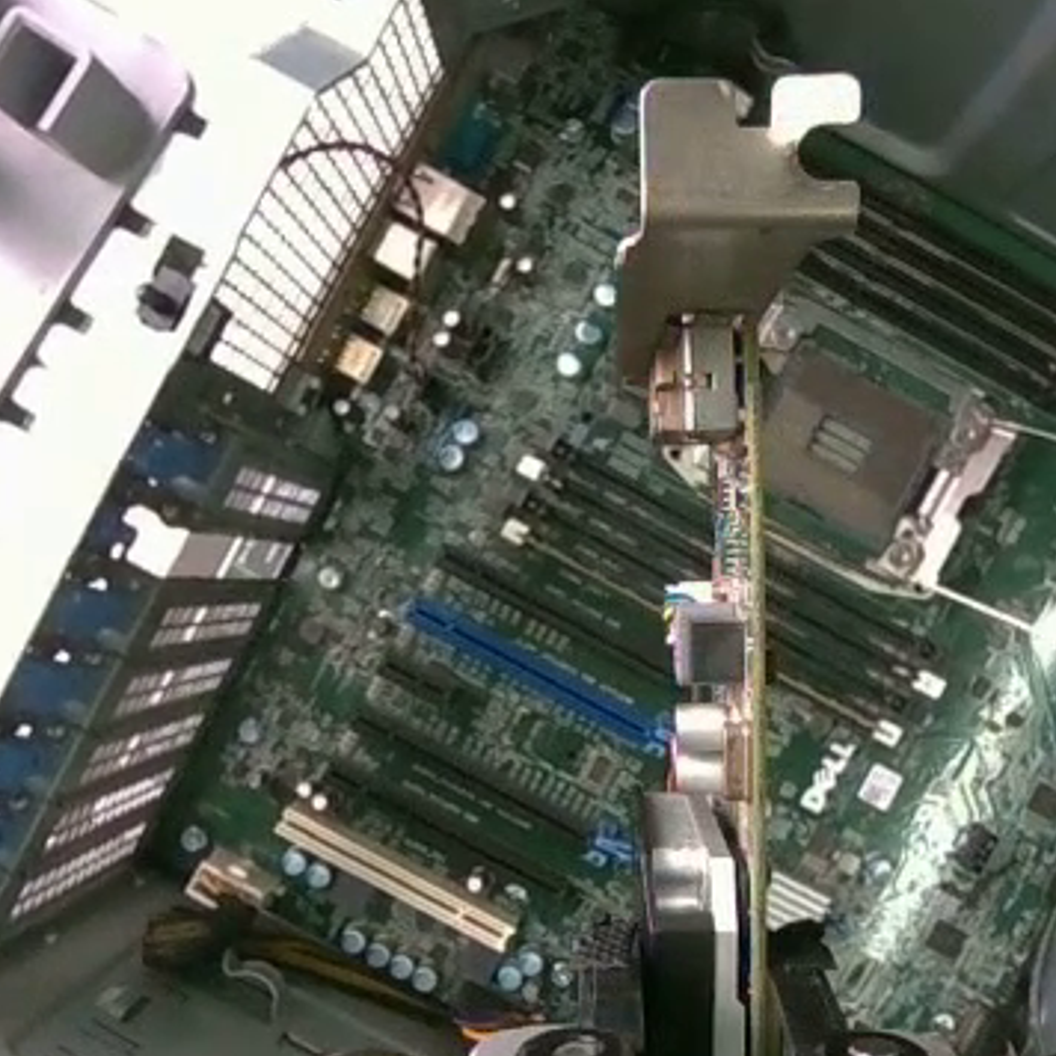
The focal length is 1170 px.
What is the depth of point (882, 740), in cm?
38.2
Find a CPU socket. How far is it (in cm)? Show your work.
Pixel: (879, 440)
Edge pixels: (806, 508), (874, 380)
Apparent size = √((874 - 806)² + (508 - 380)²) = 145 px
True size ≈ 4.9 cm
Depth = focal length × true size / apparent size = 1170 × 4.9 / 145 = 39.5 cm
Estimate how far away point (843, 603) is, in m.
0.393
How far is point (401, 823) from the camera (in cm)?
39.2
